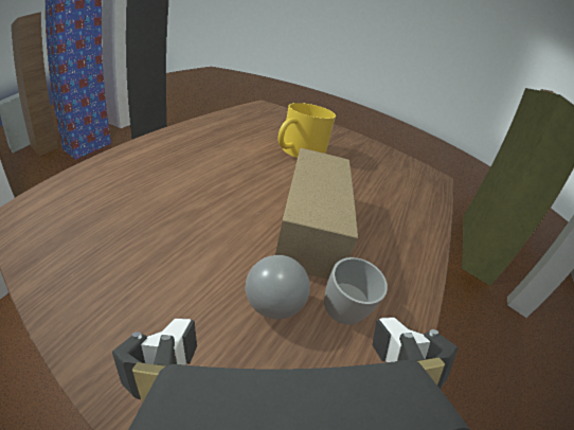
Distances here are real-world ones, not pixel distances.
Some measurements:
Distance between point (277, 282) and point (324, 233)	2.8 inches
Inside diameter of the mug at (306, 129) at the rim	3.4 inches
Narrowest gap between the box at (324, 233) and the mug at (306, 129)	3.4 inches
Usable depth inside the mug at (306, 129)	3.2 inches
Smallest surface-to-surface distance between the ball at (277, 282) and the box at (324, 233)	0.8 inches
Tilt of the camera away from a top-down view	53°
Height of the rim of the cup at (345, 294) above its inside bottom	1.4 inches
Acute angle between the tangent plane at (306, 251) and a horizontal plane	90°
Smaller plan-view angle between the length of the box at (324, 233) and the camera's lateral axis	82°
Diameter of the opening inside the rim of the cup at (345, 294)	2.0 inches
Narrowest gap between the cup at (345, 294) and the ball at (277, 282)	0.8 inches
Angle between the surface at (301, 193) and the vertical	90°
